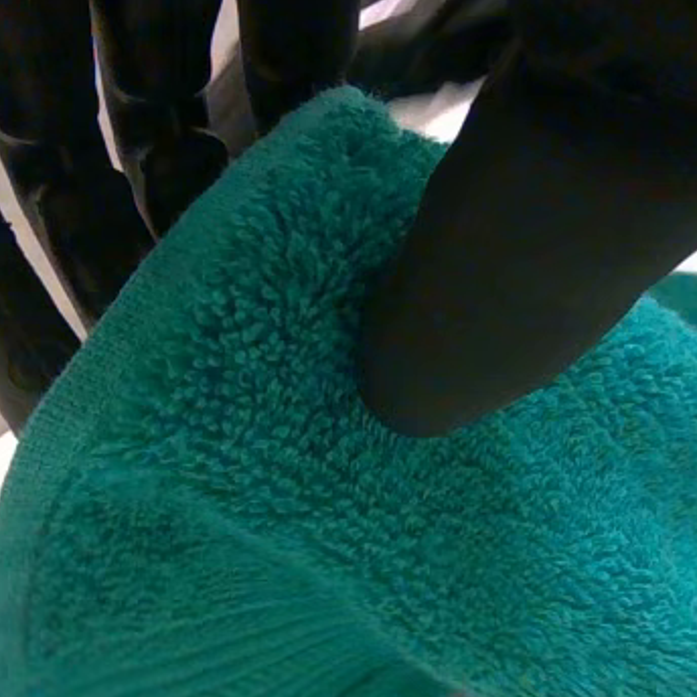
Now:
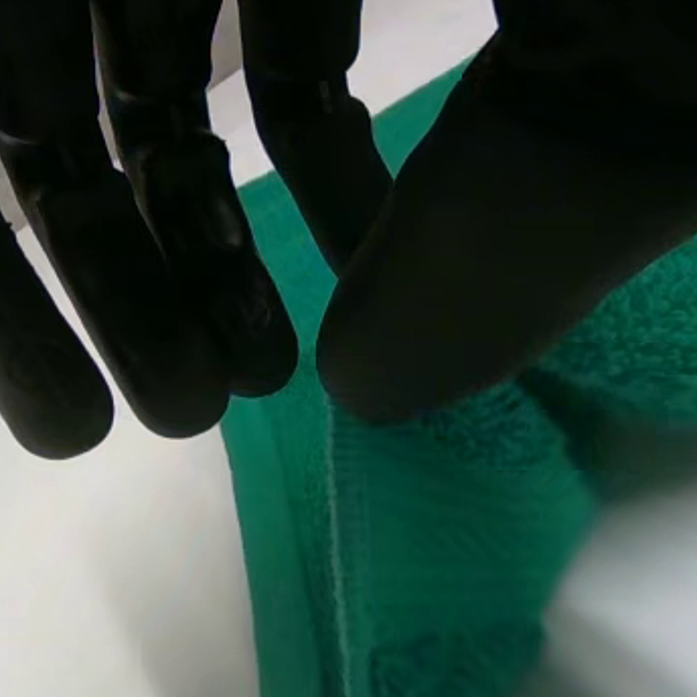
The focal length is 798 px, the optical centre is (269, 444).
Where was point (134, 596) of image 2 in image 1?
out of view
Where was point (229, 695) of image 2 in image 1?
out of view
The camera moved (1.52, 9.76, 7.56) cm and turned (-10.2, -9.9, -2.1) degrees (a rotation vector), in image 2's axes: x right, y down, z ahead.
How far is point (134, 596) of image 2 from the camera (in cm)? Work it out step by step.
Match in image 1: out of view, so can't triangulate
Estimated depth ≈ 24.1 cm
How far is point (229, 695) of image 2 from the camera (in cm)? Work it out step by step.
Match in image 1: out of view, so can't triangulate
Estimated depth ≈ 19.6 cm
